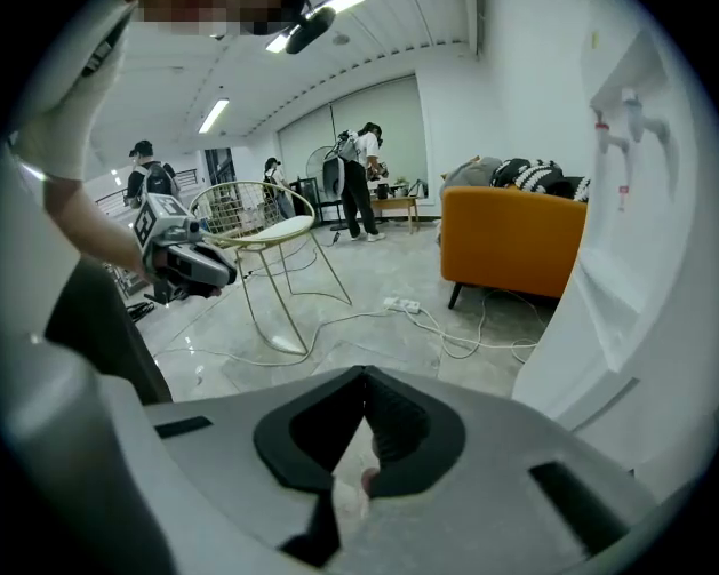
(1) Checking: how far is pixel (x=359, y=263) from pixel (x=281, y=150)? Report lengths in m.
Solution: Roughly 4.608 metres.
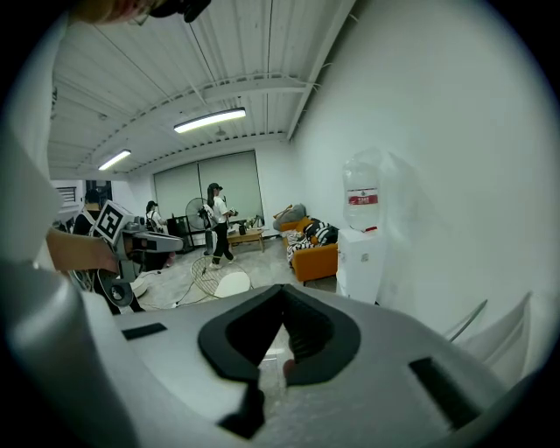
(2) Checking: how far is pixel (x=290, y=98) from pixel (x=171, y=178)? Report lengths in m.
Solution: Roughly 4.201 metres.
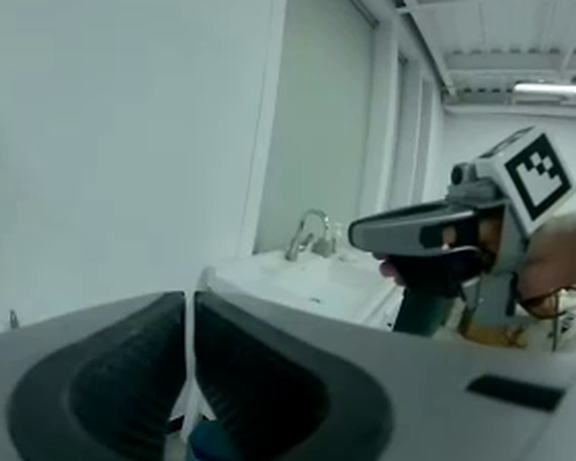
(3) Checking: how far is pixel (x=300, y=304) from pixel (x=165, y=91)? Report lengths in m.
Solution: Roughly 0.813 metres.
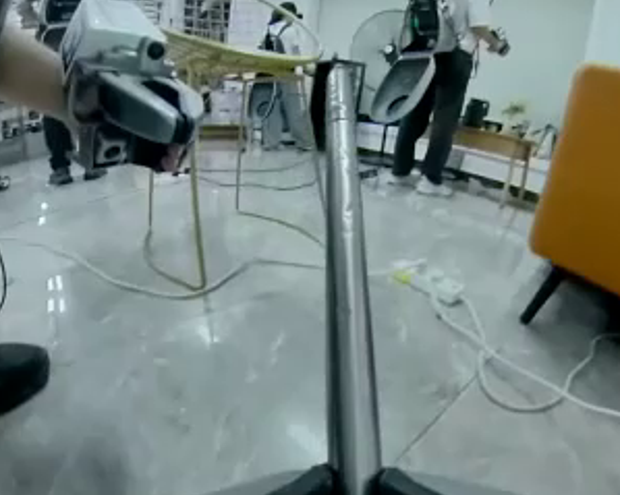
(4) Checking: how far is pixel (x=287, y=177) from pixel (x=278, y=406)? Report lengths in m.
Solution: Roughly 1.727 metres.
